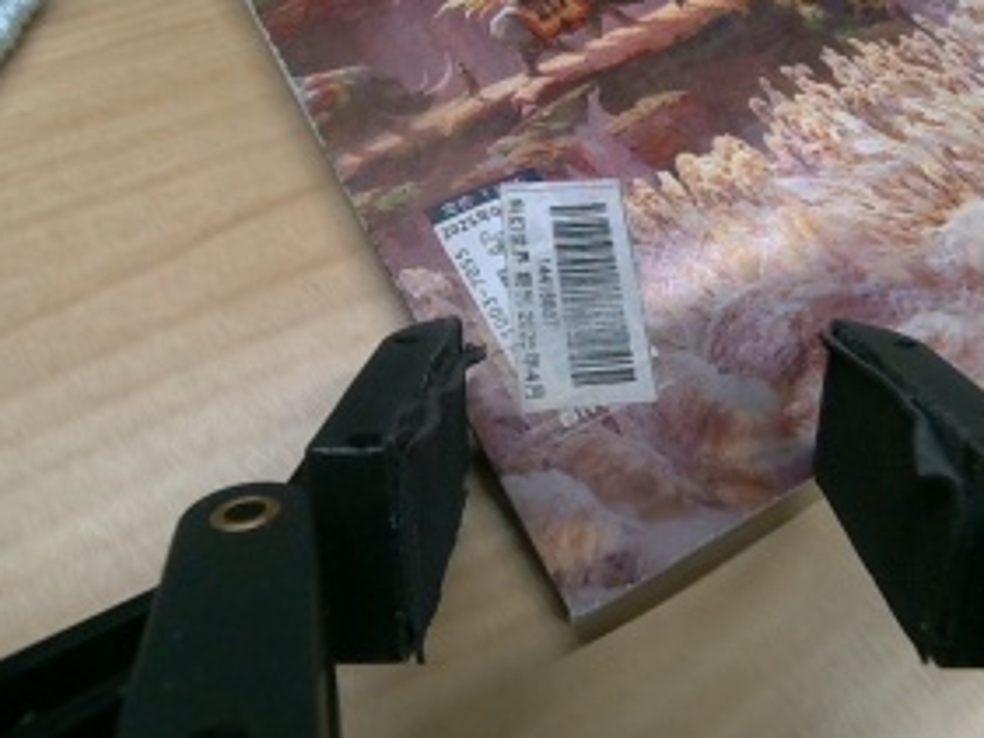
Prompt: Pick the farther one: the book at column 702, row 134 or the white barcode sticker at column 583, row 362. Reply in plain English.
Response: For the book at column 702, row 134 versus the white barcode sticker at column 583, row 362, the deeper object is the book.

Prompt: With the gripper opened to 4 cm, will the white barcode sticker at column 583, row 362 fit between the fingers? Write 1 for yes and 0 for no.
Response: 1

